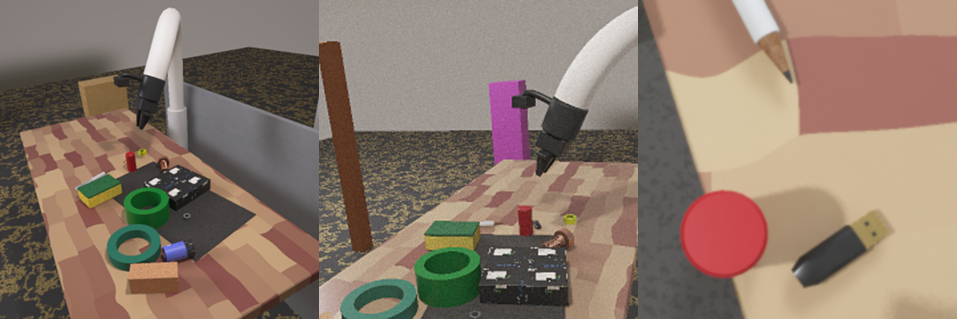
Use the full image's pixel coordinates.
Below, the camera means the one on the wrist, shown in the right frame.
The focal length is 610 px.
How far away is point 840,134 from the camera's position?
0.894 ft

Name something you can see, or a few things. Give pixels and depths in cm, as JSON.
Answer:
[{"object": "cylinder", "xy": [723, 234], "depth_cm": 20.3}, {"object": "USB stick", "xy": [838, 250], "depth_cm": 25.6}]

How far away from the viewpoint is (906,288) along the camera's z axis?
26.4 cm

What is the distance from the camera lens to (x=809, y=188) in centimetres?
26.8

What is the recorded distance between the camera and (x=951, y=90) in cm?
27.9

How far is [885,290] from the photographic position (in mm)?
264
